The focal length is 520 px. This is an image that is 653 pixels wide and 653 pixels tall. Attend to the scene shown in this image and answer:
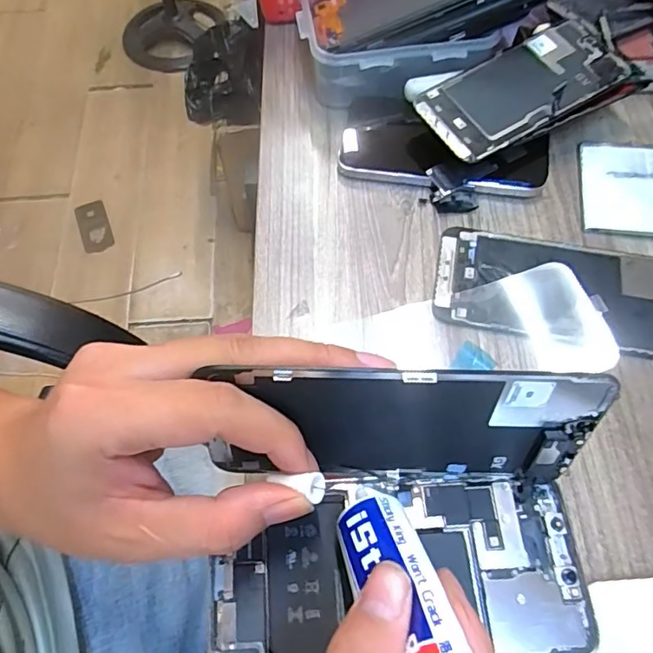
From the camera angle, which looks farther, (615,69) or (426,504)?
(615,69)

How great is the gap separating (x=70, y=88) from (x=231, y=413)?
5.623 feet

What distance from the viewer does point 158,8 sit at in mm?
1564

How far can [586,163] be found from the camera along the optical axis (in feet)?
1.276

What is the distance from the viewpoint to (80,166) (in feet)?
4.628

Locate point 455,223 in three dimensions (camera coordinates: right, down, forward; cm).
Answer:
(8.9, -7.1, 36.9)

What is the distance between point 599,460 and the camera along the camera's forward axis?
0.297 metres

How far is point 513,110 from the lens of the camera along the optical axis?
1.206ft

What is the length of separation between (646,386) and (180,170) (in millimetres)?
1285

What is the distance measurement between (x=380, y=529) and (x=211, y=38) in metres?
1.166

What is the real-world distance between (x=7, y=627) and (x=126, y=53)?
165.4cm

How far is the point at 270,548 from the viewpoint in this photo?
9.08 inches

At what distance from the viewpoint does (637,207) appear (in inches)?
14.46

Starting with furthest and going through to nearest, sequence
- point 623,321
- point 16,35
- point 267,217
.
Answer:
point 16,35 → point 267,217 → point 623,321

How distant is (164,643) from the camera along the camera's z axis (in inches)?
15.00

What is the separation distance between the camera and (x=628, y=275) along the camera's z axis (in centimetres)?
34.9

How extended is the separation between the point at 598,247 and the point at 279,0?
0.319 metres

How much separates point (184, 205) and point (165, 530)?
1.190 metres

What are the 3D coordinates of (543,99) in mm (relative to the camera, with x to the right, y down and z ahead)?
(146, -154, 367)

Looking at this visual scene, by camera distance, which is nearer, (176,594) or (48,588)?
(48,588)

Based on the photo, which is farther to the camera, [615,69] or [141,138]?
[141,138]

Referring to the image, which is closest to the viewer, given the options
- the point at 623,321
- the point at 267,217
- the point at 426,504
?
the point at 426,504

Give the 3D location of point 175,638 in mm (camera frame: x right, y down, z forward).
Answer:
(-116, 239, 388)
